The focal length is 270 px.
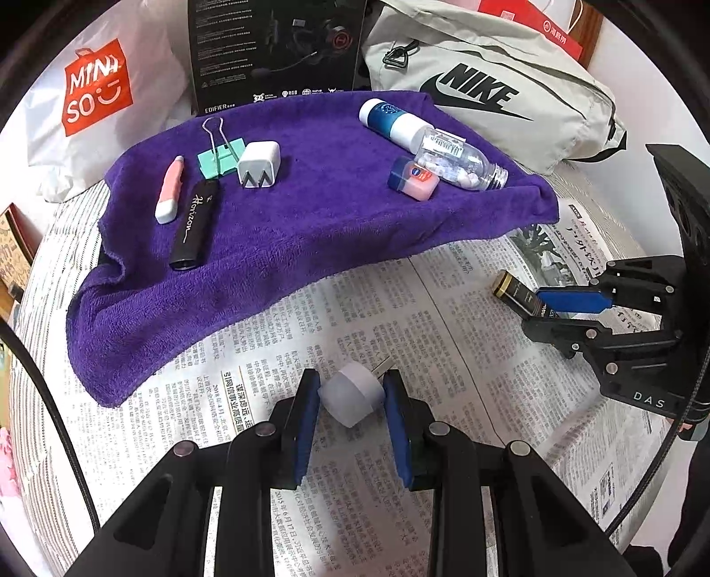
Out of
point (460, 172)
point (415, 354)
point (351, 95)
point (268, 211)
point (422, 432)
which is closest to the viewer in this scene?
point (422, 432)

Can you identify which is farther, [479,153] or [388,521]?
[479,153]

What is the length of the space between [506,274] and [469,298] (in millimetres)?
32

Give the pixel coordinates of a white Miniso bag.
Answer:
(98,98)

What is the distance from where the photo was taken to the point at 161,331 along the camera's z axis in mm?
109

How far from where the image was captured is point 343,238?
5.03 inches

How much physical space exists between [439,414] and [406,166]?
0.166m

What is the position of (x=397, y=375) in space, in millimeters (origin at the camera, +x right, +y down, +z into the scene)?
(20, 28, 112)

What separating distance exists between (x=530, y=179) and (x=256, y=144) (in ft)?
0.749

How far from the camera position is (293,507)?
0.309 ft

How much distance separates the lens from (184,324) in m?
0.115

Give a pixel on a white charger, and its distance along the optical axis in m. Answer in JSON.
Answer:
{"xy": [258, 165], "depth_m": 0.164}

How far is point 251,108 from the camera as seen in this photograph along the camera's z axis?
0.660 ft

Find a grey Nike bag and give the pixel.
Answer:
(497, 93)

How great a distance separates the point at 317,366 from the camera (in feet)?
0.425

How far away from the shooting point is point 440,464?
0.064 metres

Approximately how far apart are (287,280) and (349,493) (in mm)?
106

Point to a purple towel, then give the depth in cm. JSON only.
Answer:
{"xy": [311, 213], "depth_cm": 17.1}

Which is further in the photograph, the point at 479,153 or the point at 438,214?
the point at 479,153

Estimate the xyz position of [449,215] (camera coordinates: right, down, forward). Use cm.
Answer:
(5.8, -5.5, 14.6)

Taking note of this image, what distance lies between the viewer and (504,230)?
0.187 m

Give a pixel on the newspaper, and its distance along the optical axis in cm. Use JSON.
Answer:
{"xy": [400, 311], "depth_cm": 14.8}

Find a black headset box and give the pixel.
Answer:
(275, 49)
